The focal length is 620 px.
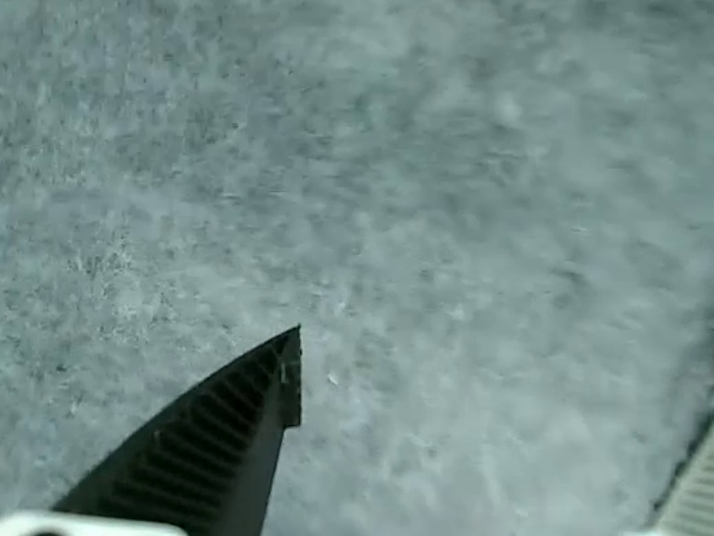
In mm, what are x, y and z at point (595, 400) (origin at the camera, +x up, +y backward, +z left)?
(-34, -162, -61)

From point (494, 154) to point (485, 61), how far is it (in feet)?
0.08

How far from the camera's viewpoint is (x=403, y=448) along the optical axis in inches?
6.55

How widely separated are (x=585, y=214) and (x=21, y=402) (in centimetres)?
16.2

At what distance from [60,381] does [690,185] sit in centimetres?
17.4

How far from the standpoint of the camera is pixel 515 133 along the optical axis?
156mm

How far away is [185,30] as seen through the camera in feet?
0.52

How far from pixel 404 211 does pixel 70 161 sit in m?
0.09

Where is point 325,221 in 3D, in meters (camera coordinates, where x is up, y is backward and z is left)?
(0.012, -0.162, 0.008)

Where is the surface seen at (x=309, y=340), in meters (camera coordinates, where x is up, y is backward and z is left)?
(-0.019, -0.166, 0.013)

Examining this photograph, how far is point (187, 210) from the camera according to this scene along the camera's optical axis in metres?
0.17

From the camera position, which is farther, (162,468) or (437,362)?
(437,362)

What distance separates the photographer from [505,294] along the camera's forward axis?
6.31 inches

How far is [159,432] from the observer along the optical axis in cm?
9.5

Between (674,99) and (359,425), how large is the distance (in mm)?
113

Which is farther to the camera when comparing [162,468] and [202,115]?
[202,115]

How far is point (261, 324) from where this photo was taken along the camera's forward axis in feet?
0.55

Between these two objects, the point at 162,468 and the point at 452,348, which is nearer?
the point at 162,468

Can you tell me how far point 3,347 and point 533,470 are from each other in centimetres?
15.0

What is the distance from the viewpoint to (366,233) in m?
0.16

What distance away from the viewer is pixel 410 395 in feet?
0.54
